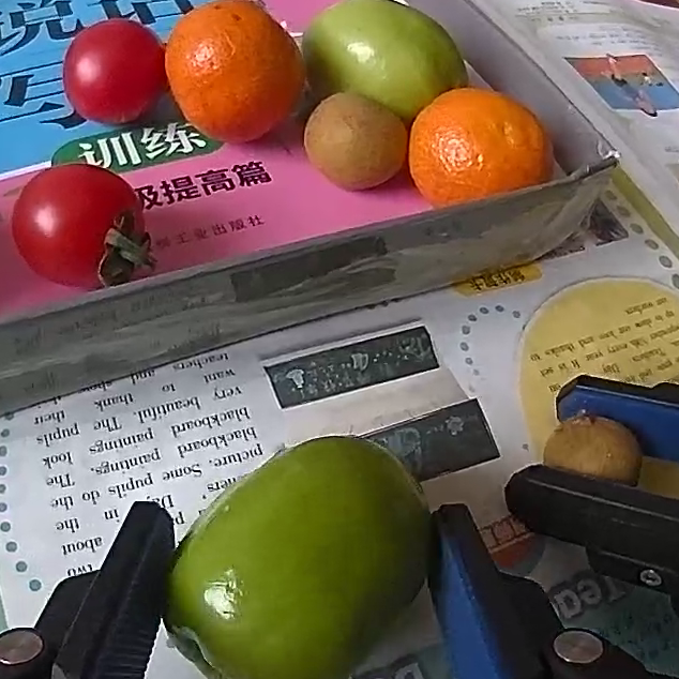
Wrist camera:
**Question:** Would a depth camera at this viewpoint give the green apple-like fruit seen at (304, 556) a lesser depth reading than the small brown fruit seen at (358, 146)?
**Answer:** yes

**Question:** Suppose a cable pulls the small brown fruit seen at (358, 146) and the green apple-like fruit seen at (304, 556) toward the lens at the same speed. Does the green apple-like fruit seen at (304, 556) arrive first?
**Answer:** yes

